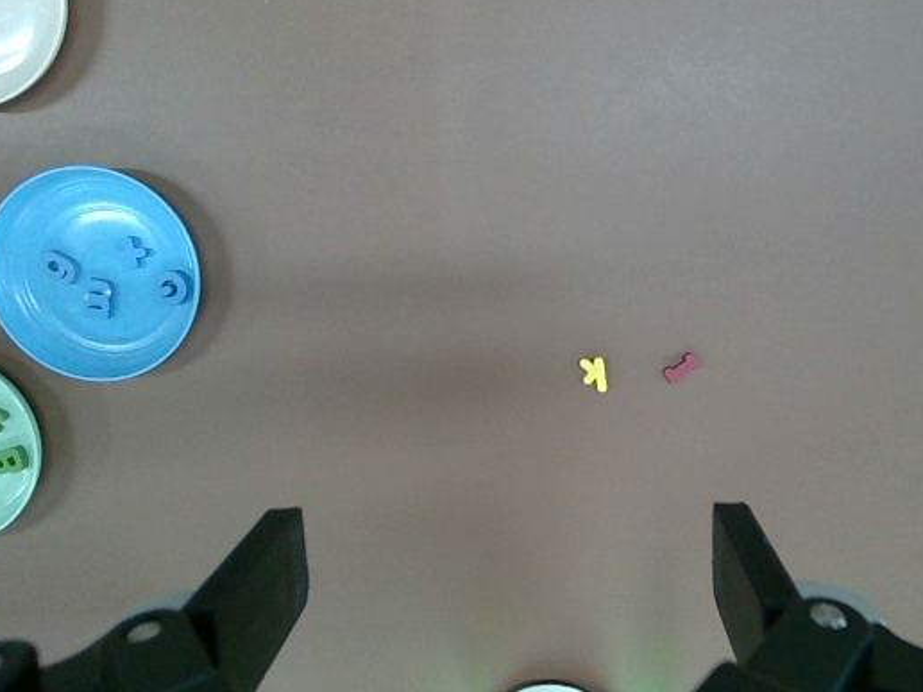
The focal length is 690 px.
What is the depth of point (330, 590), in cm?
69.2
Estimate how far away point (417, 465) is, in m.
0.671
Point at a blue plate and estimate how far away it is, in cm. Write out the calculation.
Position in the image: (92, 272)
Endpoints: (91, 167), (91, 379)
Span in the image = 379 - 167 = 212 px
Physical span ≈ 19.6 cm
Distance from the camera = focal length * physical span / span in the image = 690 * 19.6 / 212 = 63.8 cm
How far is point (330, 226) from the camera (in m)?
0.637
